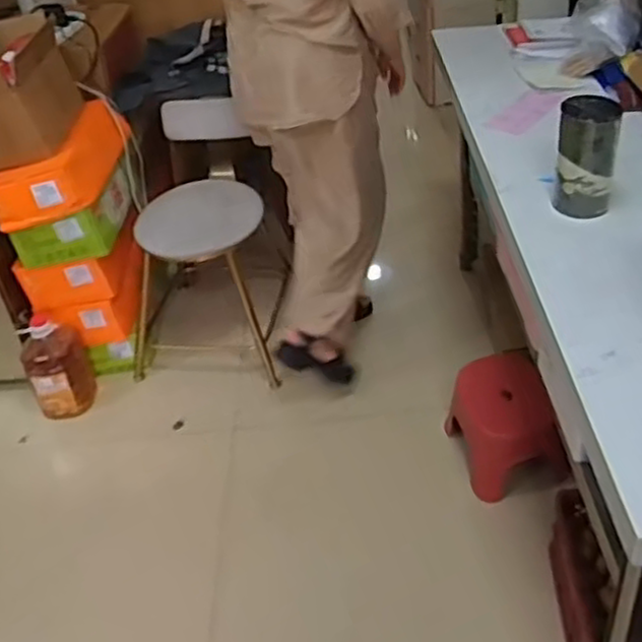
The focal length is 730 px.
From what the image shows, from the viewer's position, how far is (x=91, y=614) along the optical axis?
2.54m

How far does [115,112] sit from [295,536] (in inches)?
49.18

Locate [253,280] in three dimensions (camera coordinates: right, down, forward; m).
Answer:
(-0.218, -0.144, 2.439)

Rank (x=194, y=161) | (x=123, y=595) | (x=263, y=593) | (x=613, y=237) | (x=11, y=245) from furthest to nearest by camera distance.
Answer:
(x=123, y=595), (x=194, y=161), (x=11, y=245), (x=263, y=593), (x=613, y=237)

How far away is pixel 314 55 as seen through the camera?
1.60 metres

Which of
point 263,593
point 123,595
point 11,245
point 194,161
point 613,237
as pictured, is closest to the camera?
point 613,237

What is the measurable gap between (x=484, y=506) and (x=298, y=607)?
47.5 centimetres

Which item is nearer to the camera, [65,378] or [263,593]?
[263,593]

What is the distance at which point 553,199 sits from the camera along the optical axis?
1.28 metres

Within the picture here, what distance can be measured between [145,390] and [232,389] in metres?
0.27

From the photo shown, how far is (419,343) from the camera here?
208.2 centimetres

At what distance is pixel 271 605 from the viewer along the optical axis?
1763 millimetres

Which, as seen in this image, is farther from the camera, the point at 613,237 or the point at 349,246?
the point at 349,246

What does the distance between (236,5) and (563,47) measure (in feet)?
2.75

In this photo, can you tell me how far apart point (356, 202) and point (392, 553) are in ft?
2.71

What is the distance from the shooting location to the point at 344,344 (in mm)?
2131

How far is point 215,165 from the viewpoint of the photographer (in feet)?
7.47

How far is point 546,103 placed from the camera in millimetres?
1551

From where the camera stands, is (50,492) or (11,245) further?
(50,492)

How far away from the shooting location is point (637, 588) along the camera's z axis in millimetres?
1281

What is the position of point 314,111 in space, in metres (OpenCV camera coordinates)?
(-0.016, -0.495, 1.659)

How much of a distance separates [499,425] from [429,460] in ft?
0.82

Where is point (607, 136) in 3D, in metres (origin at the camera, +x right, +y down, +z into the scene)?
(0.485, -0.310, 1.165)
